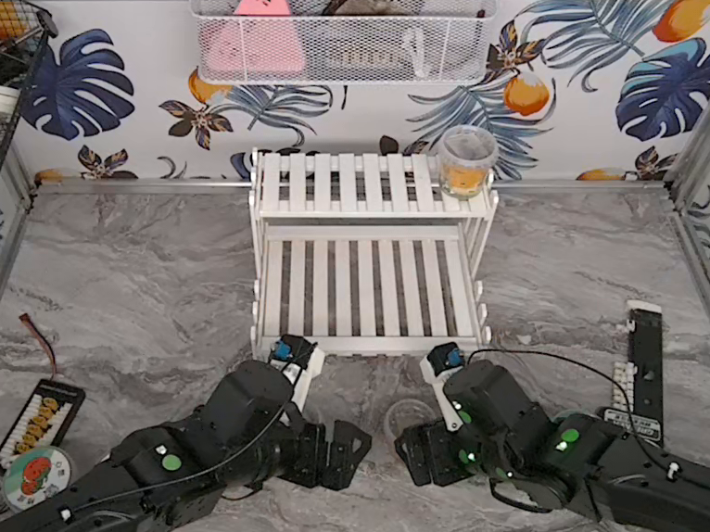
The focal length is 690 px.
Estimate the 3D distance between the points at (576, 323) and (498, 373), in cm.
46.7
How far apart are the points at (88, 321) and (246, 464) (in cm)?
51.9
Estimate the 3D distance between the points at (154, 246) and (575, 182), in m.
0.773
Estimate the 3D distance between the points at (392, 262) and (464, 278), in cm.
10.2
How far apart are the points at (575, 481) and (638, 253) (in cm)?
68.6
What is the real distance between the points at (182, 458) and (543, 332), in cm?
66.0
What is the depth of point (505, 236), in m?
1.178
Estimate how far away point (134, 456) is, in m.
0.575
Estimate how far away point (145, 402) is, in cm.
97.6
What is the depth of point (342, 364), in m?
1.017
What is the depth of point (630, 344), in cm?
102.8
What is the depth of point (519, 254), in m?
1.150
